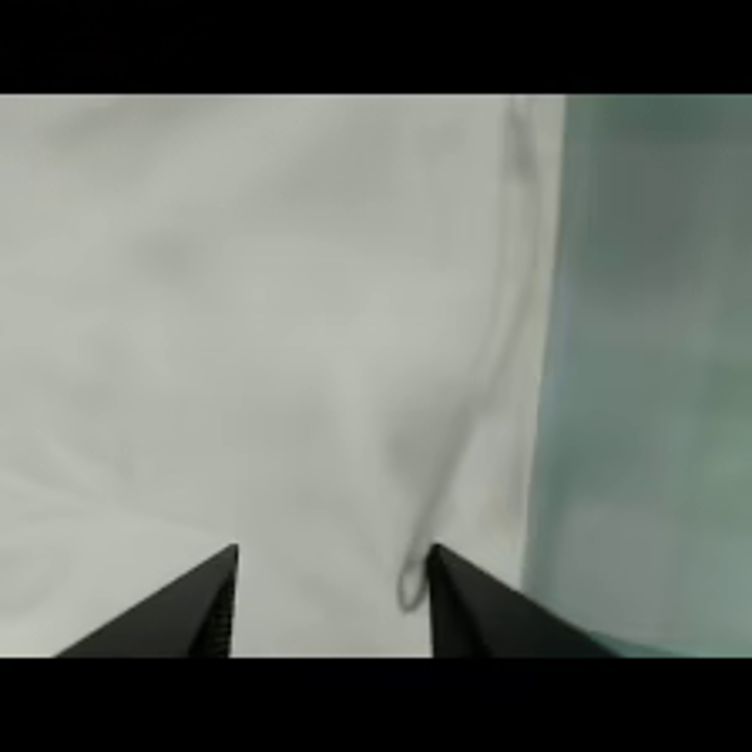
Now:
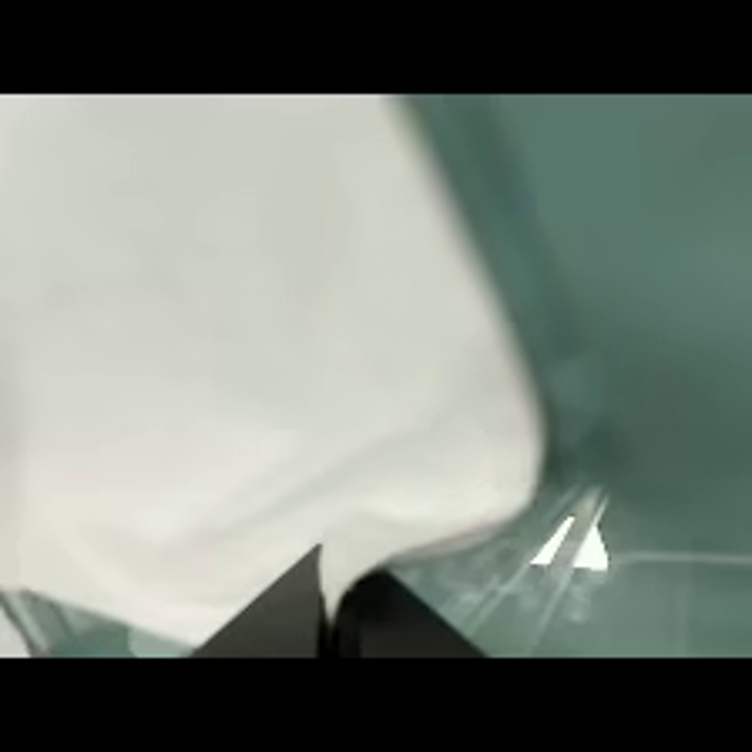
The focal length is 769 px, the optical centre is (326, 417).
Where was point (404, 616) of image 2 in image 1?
on the gripper
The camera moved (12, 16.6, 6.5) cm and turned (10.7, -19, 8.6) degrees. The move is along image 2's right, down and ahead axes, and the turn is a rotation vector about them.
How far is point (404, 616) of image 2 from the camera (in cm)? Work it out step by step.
In image 1: it moves with the camera, so can't triangulate
Depth by eye ≈ 14.8 cm
